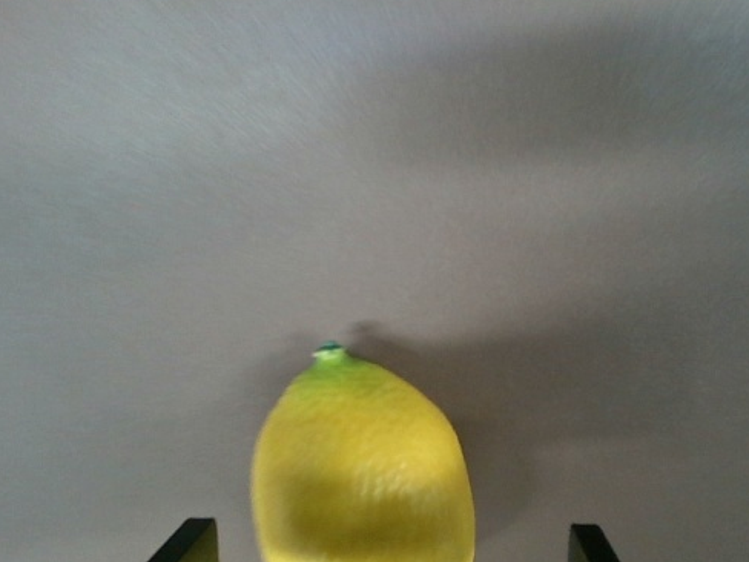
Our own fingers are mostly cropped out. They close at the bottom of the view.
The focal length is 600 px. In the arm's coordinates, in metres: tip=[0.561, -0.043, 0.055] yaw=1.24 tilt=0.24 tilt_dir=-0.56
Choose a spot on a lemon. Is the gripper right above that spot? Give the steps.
Lemon: pixel (364, 502)
Spot straight below the gripper: (394, 552)
Gap right in the picture ~ -0.005 m
Gap up in the picture ~ 0.023 m
Picture right, in the arm's axes = (cos(yaw), sin(yaw)) = (cos(1.24), sin(1.24)) = (0.325, 0.946)
Picture up, in the arm's axes = (-sin(yaw), cos(yaw)) = (-0.946, 0.325)
Move = gap right * picture right + gap up * picture up = -0.005 * (0.325, 0.946) + 0.023 * (-0.946, 0.325) = (-0.023, 0.003) m
Target = tip + move = (0.561, -0.043) + (-0.023, 0.003) = (0.538, -0.040) m
Length of the move = sqrt((-0.023)**2 + 0.003**2) = 0.023 m
Lined up (within 0.02 m)? 0.023 >= 0.02, so no
